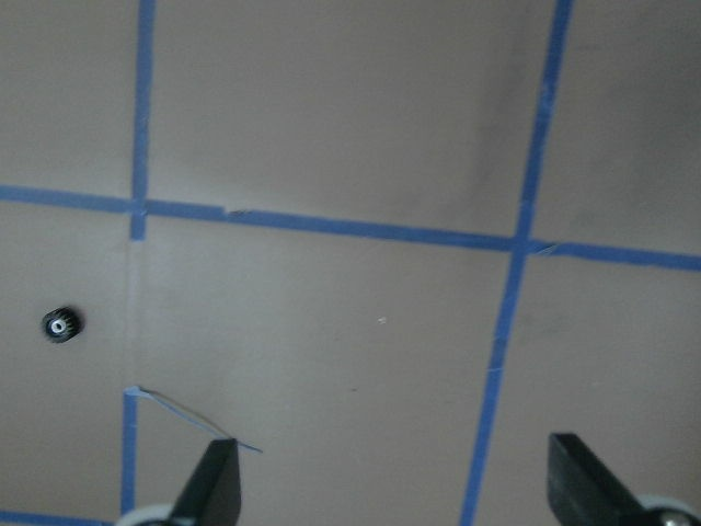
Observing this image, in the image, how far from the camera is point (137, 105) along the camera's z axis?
313mm

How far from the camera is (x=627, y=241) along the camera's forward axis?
324 mm

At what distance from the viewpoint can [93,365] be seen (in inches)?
13.77

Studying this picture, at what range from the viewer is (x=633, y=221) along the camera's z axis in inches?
12.66

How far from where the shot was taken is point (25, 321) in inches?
13.56

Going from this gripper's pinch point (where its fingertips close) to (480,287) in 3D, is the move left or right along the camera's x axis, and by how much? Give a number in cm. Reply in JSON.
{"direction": "right", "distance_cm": 7.1}

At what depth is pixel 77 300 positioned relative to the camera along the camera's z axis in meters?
0.340

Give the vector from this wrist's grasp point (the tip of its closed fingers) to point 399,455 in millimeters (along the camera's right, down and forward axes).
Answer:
(21, 78, 199)

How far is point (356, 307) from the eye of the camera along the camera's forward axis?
1.106 ft

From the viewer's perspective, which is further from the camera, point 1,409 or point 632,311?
point 1,409

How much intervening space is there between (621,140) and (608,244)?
6.5 cm

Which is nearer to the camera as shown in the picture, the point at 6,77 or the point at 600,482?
the point at 600,482

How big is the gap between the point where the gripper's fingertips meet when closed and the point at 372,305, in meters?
0.179

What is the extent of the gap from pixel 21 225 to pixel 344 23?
9.55 inches

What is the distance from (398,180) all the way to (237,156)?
0.102m

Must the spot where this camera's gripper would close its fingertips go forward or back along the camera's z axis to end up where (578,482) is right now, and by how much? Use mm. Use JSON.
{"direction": "back", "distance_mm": 35}

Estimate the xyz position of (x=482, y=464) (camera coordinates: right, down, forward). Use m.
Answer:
(0.091, 0.142, 0.359)

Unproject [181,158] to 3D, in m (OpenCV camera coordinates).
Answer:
(-0.107, -0.066, 0.319)

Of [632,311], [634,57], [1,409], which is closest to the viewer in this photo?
[634,57]

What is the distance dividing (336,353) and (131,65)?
22.2cm

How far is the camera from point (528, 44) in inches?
11.84

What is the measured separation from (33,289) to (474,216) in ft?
0.968

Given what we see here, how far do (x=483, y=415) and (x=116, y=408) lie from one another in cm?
25.5

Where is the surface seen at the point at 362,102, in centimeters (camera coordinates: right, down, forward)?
(0.6, -9.8, 31.0)

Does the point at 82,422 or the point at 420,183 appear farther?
the point at 82,422

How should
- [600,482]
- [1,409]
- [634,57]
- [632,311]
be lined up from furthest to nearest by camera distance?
[1,409]
[632,311]
[634,57]
[600,482]

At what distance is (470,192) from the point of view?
320mm
